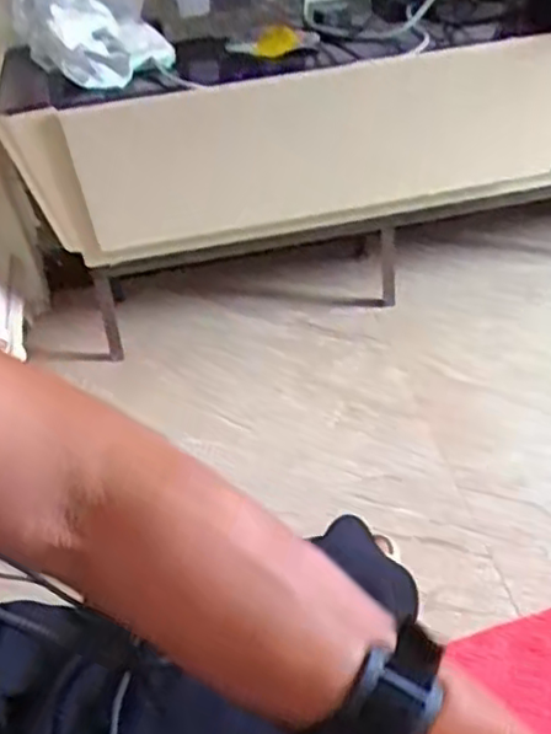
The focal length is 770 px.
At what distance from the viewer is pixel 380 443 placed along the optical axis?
53.52 inches

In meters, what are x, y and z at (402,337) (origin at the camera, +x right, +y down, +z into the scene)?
(0.259, -0.055, 1.580)

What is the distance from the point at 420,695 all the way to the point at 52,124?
114.3 centimetres

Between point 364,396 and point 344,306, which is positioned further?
point 344,306

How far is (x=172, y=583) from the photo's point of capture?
0.298m

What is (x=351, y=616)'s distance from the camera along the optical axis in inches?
12.22

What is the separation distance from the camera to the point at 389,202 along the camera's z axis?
4.910 feet

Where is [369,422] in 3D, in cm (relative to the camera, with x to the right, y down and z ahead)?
(17.2, 10.4, 140.3)

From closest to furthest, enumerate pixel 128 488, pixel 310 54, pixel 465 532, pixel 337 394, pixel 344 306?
pixel 128 488 → pixel 465 532 → pixel 310 54 → pixel 337 394 → pixel 344 306

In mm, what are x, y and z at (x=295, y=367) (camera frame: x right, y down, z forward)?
(42, 5, 1556)

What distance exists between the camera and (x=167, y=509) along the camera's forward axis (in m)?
0.288

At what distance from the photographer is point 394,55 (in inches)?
51.12

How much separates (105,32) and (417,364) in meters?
0.789

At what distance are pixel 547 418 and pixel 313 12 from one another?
0.810 meters

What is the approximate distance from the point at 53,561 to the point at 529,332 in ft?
4.770

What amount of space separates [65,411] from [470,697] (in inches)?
7.92

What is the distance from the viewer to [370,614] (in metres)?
0.317

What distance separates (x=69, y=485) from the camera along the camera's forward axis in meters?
0.291

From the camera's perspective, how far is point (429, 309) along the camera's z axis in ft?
5.480

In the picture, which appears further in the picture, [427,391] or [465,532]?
[427,391]

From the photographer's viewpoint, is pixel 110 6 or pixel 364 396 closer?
pixel 110 6

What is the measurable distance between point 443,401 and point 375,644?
1.193 m

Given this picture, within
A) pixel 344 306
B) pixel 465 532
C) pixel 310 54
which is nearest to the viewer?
pixel 465 532
